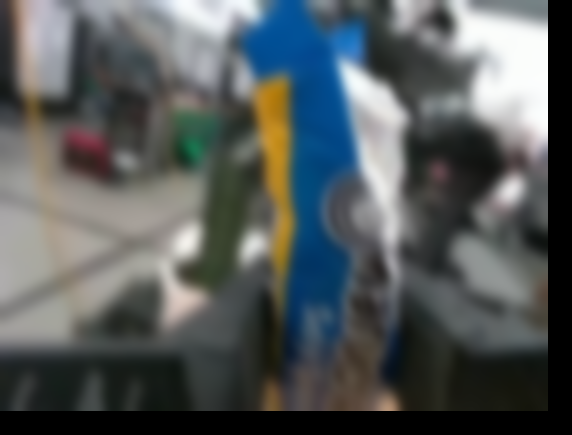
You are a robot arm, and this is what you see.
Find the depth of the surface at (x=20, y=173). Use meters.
3.71m
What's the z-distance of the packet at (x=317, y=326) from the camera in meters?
0.08m
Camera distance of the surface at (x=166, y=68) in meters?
4.91m
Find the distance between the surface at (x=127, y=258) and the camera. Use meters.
2.57m
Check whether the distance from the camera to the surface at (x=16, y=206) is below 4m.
Yes
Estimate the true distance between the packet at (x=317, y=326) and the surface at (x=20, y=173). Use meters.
4.41m
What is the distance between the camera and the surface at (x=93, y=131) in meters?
4.63m
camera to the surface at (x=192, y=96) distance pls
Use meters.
5.28m
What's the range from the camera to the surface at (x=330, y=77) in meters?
0.08m
